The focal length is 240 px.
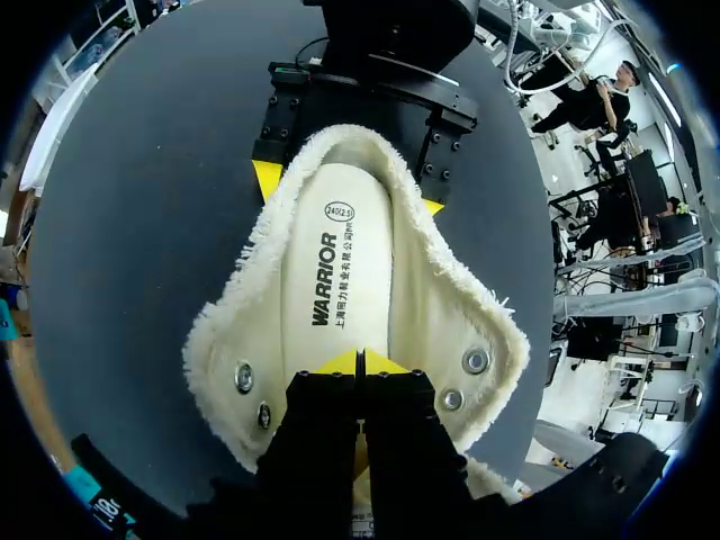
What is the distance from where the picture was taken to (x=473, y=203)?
0.19 m

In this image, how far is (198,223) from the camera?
0.13 m

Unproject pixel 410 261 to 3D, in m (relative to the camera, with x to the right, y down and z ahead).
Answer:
(0.024, -0.002, 0.120)

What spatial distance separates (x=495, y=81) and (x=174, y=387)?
522 millimetres

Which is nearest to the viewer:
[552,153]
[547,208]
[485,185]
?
[485,185]

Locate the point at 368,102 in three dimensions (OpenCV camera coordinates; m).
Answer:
(0.005, -0.141, 0.174)

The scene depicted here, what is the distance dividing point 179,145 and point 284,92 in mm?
100

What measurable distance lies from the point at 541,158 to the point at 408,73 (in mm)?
2218

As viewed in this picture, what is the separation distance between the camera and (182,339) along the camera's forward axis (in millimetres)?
120

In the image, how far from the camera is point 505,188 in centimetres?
20.4

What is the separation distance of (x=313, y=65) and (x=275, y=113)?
0.04 meters

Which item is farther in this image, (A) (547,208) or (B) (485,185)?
(A) (547,208)

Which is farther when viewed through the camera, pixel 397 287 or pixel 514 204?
pixel 514 204

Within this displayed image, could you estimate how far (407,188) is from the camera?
0.386 ft

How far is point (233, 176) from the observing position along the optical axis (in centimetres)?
14.0

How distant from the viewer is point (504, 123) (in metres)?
0.23

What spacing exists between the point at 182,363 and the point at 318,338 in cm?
10.4

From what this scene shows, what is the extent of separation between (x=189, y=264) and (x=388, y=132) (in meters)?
0.18

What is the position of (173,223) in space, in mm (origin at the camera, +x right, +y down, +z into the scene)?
(-131, -29, 126)

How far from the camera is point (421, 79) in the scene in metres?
0.10

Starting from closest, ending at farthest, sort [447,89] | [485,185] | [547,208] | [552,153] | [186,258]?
[447,89] < [186,258] < [485,185] < [547,208] < [552,153]

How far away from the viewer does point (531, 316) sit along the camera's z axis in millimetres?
195

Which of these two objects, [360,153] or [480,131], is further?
[480,131]
